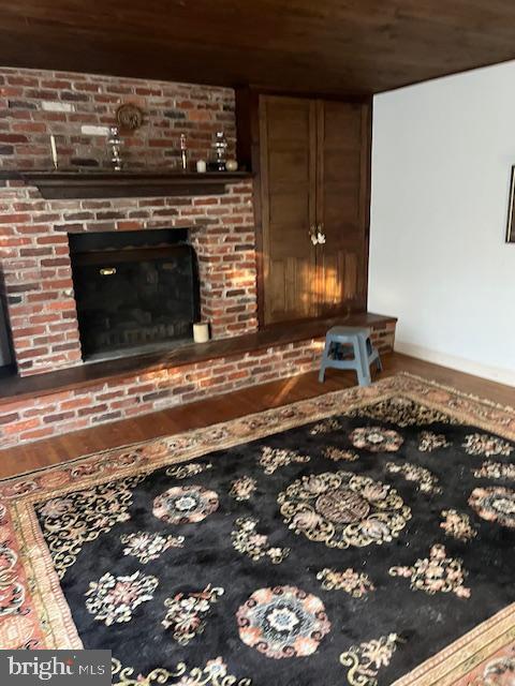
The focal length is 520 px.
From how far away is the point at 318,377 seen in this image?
4164mm

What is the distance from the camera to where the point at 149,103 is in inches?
146

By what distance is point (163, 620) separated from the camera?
71.9 inches

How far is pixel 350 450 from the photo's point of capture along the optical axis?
2.97 metres

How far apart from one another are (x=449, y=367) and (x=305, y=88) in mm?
2537

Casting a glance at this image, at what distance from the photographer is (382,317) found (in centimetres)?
472

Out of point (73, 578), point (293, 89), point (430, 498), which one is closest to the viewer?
point (73, 578)

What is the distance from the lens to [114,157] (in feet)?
11.7

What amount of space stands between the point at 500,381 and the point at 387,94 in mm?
2570

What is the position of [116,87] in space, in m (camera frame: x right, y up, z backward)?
(-0.96, 1.75, -3.56)

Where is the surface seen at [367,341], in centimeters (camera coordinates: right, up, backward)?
(87, 1, -410)

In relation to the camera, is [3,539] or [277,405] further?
[277,405]

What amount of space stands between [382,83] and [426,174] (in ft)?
2.62

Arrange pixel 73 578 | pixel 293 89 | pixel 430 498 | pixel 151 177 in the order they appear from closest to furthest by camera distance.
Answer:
pixel 73 578 < pixel 430 498 < pixel 151 177 < pixel 293 89

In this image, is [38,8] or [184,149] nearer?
[38,8]

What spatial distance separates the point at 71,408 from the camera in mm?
3334

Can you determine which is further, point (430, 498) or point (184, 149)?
point (184, 149)

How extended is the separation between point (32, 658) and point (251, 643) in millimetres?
708

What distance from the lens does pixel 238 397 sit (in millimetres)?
3830

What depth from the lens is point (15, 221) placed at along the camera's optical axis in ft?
10.7

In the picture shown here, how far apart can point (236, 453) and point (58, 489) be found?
96 cm

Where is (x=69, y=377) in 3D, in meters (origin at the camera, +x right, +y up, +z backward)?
(-1.23, -0.23, -3.40)

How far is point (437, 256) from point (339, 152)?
1.24 meters
